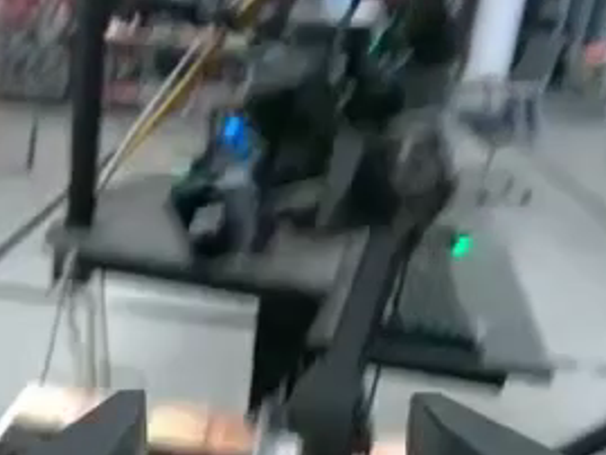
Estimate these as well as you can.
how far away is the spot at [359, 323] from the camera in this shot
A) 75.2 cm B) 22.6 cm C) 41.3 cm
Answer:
A
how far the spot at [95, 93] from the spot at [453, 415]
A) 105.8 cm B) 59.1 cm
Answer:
A
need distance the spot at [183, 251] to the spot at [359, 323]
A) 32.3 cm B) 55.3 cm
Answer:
B
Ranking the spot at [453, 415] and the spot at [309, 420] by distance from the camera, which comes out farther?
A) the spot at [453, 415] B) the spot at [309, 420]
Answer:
B
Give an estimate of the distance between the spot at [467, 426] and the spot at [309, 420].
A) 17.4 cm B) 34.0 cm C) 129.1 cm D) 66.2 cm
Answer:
D
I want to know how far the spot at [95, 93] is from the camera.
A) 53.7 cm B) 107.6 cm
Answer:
B
